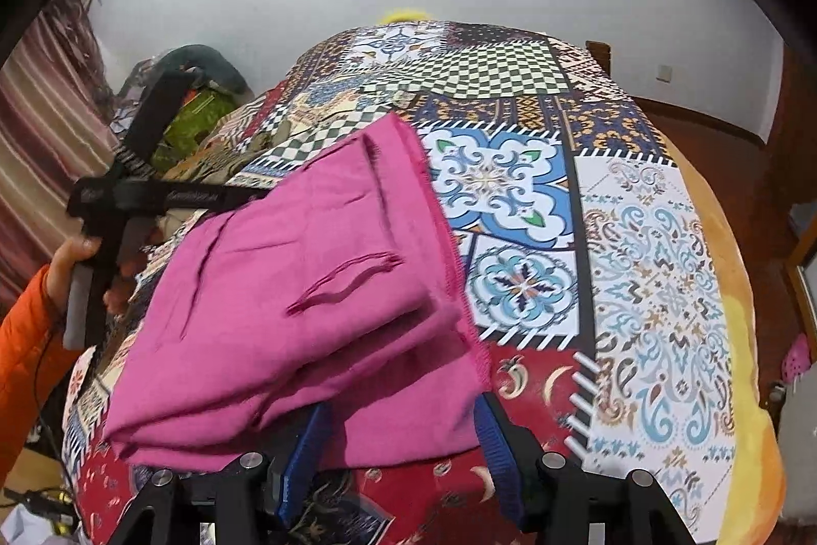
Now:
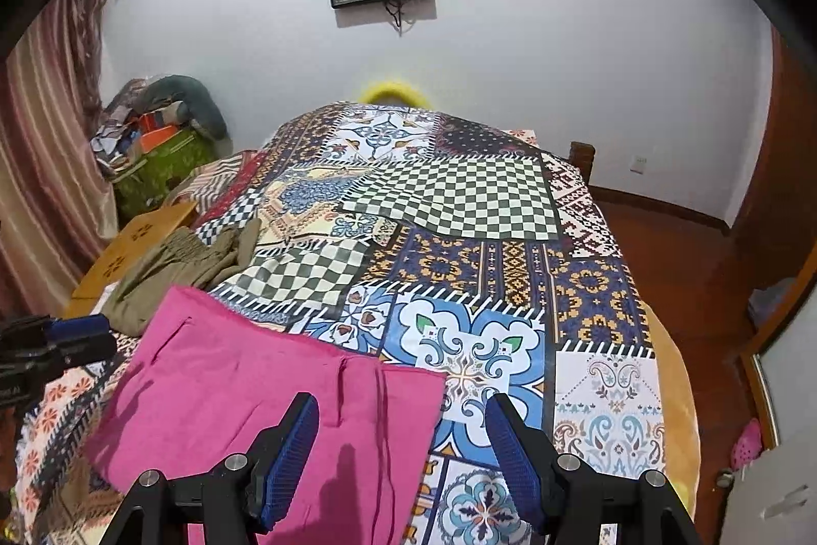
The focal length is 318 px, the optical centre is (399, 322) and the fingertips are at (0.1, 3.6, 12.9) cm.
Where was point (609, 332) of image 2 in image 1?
[624, 143]
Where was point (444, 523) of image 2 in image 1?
[478, 289]
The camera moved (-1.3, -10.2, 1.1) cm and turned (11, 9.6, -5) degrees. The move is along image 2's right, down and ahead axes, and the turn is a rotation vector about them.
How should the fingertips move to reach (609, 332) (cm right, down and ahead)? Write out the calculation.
Match in image 1: (624, 143)
Lens distortion: too large to triangulate
Depth ≈ 22.7 cm
Right of the camera ≈ 17.8 cm
Down from the camera ≈ 0.9 cm
Offset = (right, down, depth) − fingertips = (17.8, 0.9, 22.7) − (0.1, 3.6, 12.9) = (17.7, -2.7, 9.8) cm
Between the fingers? no
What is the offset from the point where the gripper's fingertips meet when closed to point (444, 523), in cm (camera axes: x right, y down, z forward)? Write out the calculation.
Match in image 1: (478, 289)
Lens distortion: too large to triangulate
Depth ≈ 16.1 cm
Right of the camera ≈ 2.7 cm
Down from the camera ≈ 12.0 cm
Offset = (right, down, depth) − fingertips = (2.7, 12.0, 16.1) − (0.1, 3.6, 12.9) = (2.6, 8.4, 3.2) cm
Between the fingers? no
